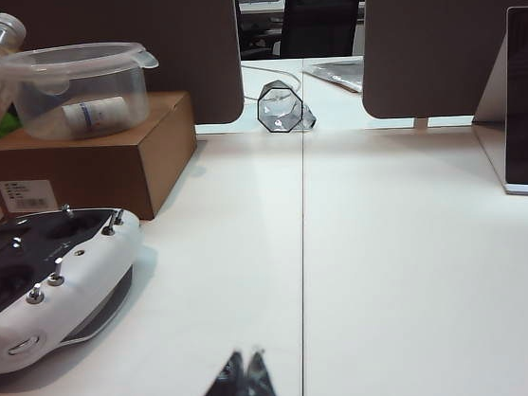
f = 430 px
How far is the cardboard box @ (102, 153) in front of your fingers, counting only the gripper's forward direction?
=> 34.7 centimetres.
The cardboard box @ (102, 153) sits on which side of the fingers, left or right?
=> Left.
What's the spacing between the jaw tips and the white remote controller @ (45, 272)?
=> 27.0 centimetres.
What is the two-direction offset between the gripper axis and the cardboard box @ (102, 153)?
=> Left 18.7 centimetres; down 9.8 centimetres.
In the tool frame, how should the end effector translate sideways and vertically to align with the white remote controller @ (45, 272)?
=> Left 16.7 centimetres; down 11.7 centimetres.
